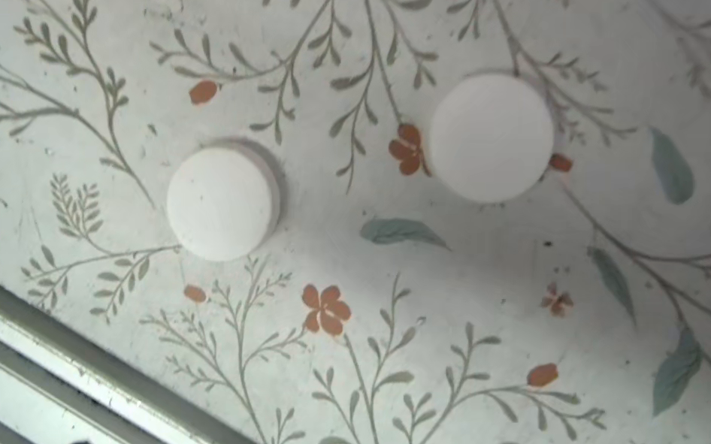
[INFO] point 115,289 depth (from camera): 19 cm
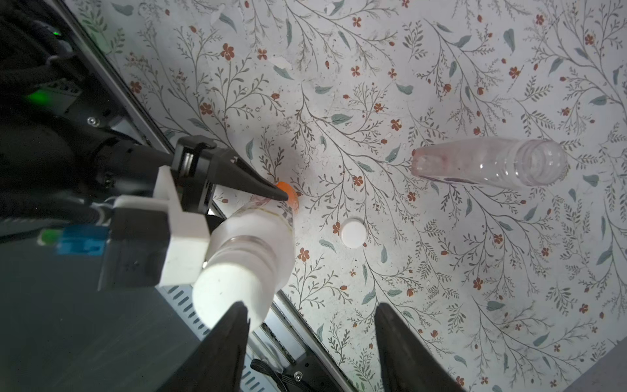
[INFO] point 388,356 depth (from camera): 8 cm
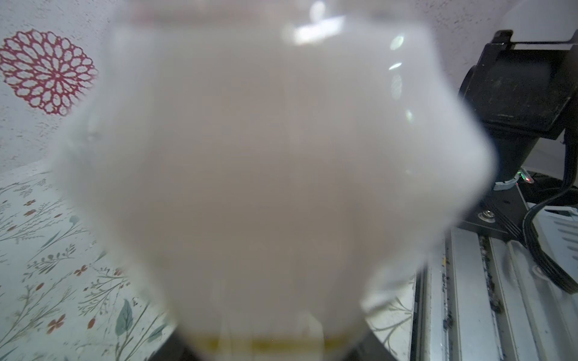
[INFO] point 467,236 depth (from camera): 21 cm
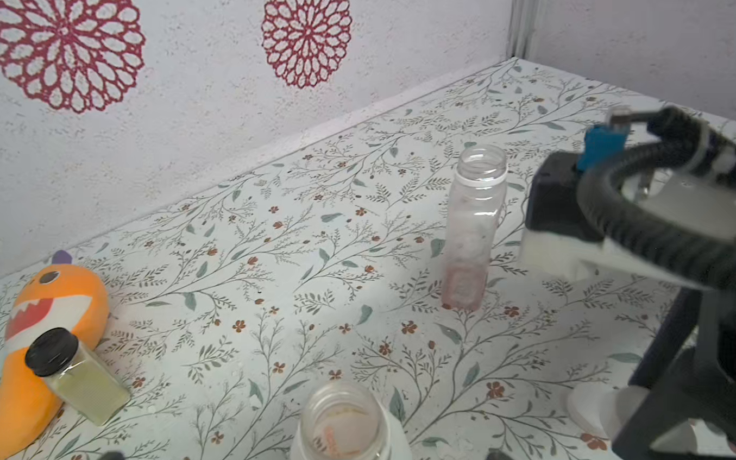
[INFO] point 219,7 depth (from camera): 56 cm
